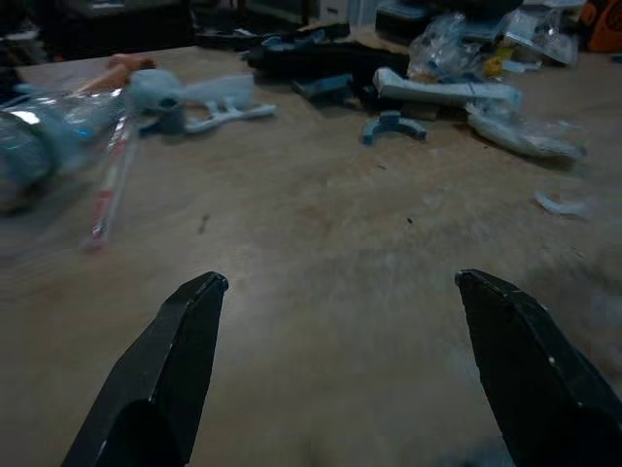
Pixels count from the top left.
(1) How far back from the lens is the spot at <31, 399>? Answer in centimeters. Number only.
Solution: 19.8
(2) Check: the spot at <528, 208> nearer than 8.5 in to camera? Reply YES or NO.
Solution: NO
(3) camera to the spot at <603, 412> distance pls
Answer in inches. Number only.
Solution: 2.5
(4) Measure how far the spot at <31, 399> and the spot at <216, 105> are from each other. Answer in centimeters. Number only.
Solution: 34.6
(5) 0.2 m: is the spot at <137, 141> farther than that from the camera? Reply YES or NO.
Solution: YES
